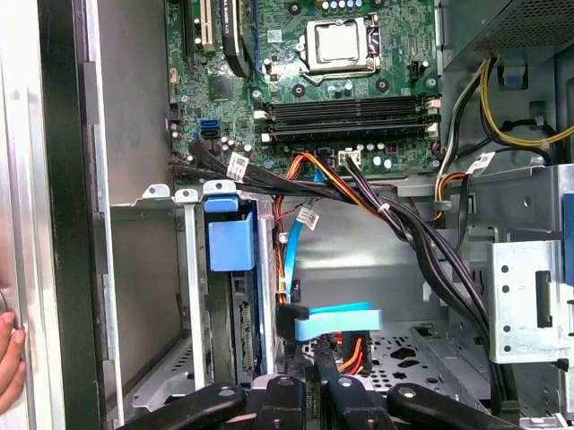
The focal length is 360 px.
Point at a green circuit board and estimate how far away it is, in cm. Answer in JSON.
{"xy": [210, 93], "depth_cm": 32.3}
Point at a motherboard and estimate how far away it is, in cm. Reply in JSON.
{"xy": [275, 80], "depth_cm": 31.9}
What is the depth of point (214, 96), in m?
0.323
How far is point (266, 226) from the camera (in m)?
0.203
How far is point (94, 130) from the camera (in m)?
0.177
